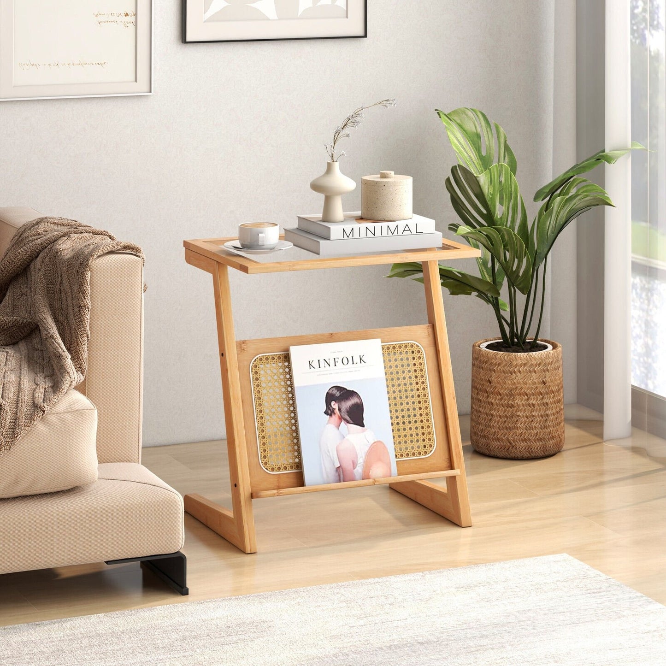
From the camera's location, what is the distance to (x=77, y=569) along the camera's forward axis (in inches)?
179

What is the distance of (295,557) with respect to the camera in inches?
185

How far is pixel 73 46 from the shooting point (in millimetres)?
5685

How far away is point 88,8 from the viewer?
5665 mm

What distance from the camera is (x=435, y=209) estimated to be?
656 cm

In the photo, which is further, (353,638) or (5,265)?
(5,265)

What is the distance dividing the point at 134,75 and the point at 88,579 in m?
1.90

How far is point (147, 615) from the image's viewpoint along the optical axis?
4.08 meters

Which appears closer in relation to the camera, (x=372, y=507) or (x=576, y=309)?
(x=372, y=507)

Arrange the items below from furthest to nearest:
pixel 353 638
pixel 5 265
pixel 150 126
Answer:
pixel 150 126 > pixel 5 265 > pixel 353 638

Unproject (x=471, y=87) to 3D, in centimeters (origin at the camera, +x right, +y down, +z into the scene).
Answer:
(45, -80, 648)

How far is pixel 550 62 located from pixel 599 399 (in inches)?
45.2

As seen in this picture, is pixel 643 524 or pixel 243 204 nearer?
pixel 643 524

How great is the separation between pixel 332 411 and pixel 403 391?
0.26m

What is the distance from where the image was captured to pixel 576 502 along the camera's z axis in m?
5.34

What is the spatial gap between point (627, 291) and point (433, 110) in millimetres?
929

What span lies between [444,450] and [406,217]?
24.4 inches

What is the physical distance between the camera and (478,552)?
15.4 ft

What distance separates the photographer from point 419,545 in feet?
15.8

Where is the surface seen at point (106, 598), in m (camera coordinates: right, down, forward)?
(-0.48, 0.57, 4.27)

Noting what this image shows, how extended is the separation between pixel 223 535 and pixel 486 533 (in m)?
0.65

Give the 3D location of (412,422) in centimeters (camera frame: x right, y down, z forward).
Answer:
(20, 22, 501)

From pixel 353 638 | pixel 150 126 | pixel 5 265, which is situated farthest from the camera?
pixel 150 126
